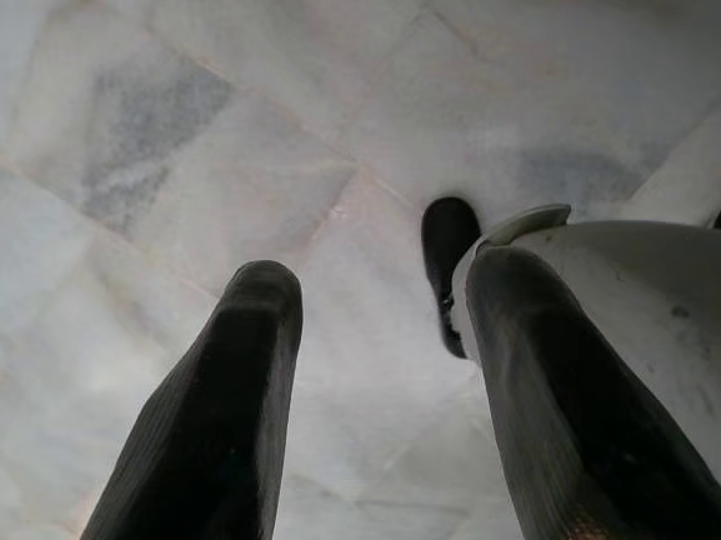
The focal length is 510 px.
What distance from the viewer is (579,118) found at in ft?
1.95

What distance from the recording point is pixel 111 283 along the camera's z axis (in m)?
0.69

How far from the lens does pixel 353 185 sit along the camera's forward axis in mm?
631

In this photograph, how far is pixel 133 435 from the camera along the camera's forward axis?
0.07 m

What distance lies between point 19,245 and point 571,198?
0.74m

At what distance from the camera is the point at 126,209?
2.194 feet

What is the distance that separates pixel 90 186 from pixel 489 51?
0.54 meters

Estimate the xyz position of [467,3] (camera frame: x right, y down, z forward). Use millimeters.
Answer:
(124, -310, 582)

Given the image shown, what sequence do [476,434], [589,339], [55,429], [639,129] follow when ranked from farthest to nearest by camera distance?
[55,429] → [476,434] → [639,129] → [589,339]

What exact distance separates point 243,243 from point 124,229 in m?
0.17

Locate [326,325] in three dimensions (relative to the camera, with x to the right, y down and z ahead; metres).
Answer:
(-0.045, 0.073, 0.670)

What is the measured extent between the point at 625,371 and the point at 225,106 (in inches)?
24.97

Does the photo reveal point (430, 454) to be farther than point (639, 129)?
Yes

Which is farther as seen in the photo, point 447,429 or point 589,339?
point 447,429

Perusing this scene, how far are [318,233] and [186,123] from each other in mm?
218

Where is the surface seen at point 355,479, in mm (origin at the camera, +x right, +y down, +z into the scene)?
(-7, 290, 707)

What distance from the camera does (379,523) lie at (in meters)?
0.72

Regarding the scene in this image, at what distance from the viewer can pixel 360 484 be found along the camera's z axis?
70.8 centimetres

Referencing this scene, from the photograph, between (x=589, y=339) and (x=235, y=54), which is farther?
(x=235, y=54)

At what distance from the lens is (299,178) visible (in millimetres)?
636

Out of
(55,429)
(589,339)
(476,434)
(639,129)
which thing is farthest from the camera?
(55,429)

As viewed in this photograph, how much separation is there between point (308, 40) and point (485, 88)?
220 millimetres

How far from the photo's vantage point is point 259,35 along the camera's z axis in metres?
0.61
